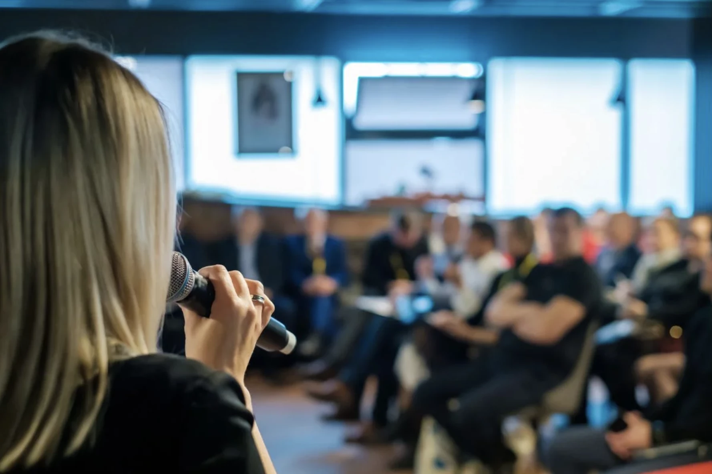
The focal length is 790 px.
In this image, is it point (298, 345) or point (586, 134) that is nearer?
point (298, 345)

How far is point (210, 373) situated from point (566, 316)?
280 cm

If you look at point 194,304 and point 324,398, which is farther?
point 324,398

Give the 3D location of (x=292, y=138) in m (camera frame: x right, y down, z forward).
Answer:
(-0.75, -1.15, 9.27)

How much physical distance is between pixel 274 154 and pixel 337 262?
9.80 feet

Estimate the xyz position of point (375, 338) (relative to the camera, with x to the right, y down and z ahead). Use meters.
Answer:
(0.13, 0.65, 5.04)

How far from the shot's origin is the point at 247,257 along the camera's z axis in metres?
6.42

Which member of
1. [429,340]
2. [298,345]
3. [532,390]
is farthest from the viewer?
[298,345]

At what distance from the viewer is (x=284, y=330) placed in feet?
3.67

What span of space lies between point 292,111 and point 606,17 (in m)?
4.10

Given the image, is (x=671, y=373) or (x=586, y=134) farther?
(x=586, y=134)

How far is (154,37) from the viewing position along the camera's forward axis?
896 centimetres

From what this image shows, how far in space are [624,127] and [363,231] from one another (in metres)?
4.36

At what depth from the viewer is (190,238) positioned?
6.29m

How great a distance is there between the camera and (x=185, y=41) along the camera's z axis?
9.05 meters

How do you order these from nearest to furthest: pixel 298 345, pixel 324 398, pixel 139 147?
pixel 139 147, pixel 324 398, pixel 298 345

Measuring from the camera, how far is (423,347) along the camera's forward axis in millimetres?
4203

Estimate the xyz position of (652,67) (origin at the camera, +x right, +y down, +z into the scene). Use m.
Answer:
(3.77, -2.15, 10.08)

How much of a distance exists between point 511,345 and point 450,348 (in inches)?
26.1

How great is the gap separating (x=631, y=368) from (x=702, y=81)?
723 cm

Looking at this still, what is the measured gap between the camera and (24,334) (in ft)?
2.32

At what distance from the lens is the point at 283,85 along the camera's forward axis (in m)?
9.28

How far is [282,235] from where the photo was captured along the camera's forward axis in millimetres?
6934
